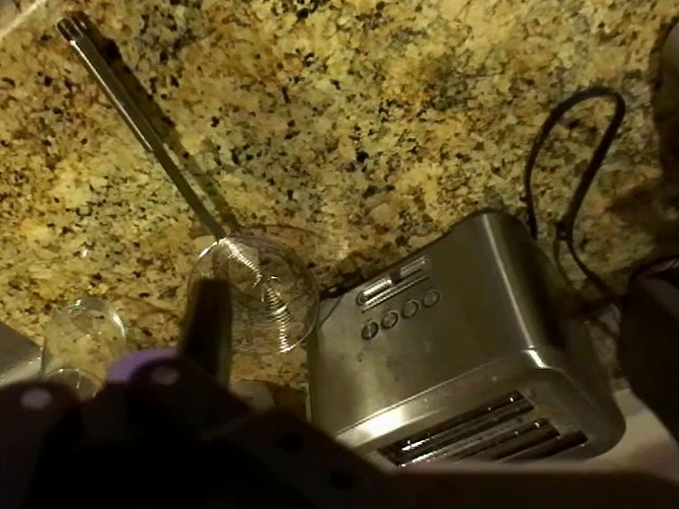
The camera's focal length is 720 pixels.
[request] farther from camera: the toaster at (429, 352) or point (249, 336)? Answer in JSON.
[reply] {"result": "point (249, 336)"}
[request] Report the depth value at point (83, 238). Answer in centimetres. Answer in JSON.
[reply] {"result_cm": 73.4}
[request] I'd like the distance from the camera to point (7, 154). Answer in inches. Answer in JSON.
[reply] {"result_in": 25.9}
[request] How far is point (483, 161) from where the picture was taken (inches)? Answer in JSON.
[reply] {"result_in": 27.9}
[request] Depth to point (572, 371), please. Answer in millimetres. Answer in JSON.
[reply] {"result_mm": 629}
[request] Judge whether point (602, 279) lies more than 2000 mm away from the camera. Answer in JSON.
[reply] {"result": false}
